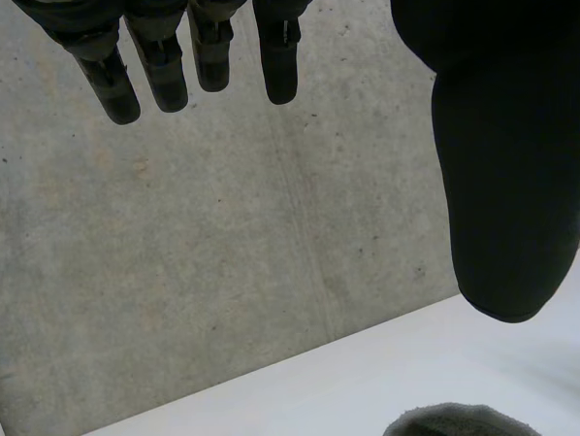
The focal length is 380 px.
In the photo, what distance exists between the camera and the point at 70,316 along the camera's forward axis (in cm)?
62.4

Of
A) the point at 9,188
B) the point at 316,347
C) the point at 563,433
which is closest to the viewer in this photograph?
the point at 563,433

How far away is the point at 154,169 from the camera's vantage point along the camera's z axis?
2.146 feet

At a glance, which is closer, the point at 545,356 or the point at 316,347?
the point at 545,356

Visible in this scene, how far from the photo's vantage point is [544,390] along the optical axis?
16.74 inches

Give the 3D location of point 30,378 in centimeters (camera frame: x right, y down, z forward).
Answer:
(-42.5, 26.3, 61.1)

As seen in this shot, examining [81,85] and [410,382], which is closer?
[410,382]

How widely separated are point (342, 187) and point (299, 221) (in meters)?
0.108

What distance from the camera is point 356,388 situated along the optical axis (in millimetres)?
548

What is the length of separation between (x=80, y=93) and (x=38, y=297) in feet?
1.122

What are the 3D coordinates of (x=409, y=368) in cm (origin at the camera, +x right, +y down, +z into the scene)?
(17.7, 22.3, 55.6)

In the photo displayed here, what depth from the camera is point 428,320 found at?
704mm

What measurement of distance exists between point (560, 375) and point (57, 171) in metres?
0.768

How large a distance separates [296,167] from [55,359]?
20.72 inches

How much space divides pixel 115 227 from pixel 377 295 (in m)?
0.501

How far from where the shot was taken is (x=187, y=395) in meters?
0.667

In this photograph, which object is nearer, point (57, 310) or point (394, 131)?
point (57, 310)

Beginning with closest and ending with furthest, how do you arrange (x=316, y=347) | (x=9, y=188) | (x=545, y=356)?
(x=545, y=356) → (x=9, y=188) → (x=316, y=347)

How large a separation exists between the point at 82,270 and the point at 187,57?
40.6 cm

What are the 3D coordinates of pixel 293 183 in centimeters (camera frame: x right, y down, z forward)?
(0.6, -6.5, 71.2)

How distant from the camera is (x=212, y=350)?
0.677 metres

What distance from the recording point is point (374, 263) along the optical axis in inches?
29.55

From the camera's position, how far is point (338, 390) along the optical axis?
1.828ft
